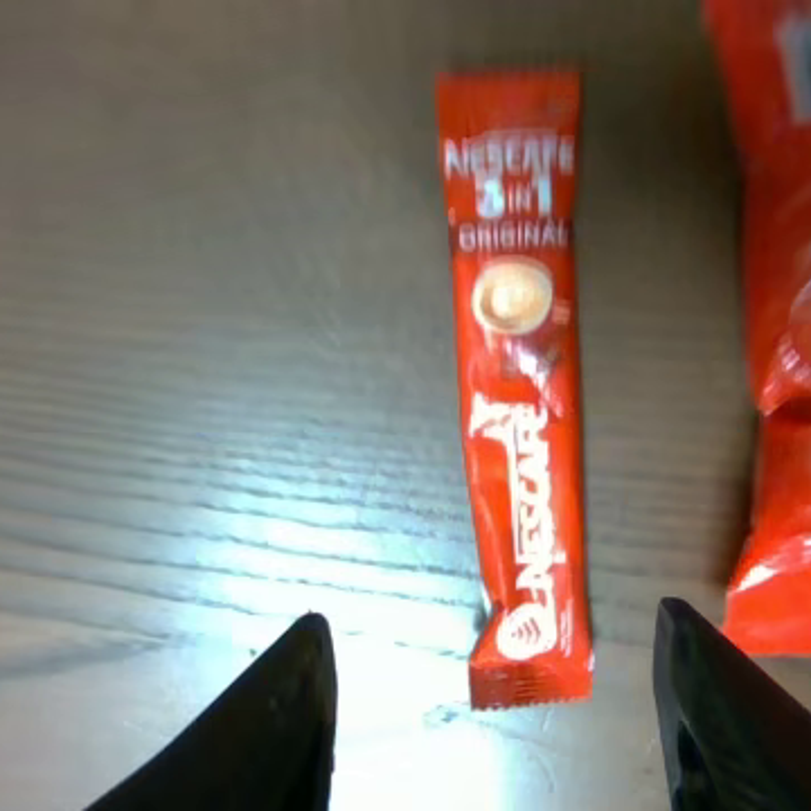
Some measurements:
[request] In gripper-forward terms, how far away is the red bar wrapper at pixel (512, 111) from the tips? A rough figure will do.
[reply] About 4in.
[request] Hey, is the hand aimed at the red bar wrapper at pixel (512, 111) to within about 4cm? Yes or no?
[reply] no
